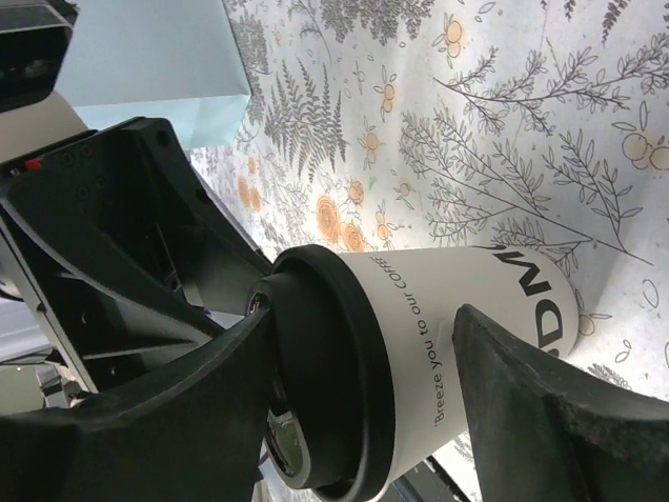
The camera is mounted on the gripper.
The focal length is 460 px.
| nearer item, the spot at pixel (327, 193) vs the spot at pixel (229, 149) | The spot at pixel (327, 193). |
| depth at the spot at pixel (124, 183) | 217 mm. |
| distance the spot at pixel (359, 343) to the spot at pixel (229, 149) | 492 mm. |
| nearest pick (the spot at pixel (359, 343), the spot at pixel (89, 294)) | The spot at pixel (359, 343). |
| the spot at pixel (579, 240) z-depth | 183 mm. |
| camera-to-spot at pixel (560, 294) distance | 182 mm. |
